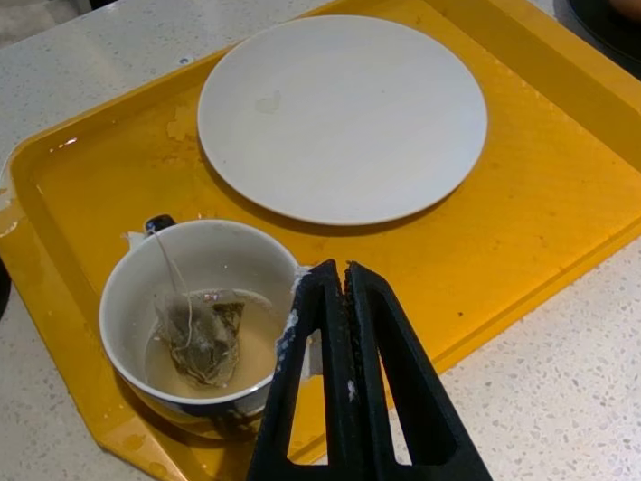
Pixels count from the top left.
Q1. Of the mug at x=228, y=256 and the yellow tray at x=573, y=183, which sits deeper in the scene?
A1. Farther: the yellow tray

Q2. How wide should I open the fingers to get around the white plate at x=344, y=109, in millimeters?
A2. 200 mm wide.

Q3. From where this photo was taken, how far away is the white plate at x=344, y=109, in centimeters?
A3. Around 42.2 cm.

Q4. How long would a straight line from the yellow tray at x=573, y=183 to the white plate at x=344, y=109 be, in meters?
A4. Roughly 0.167 m.

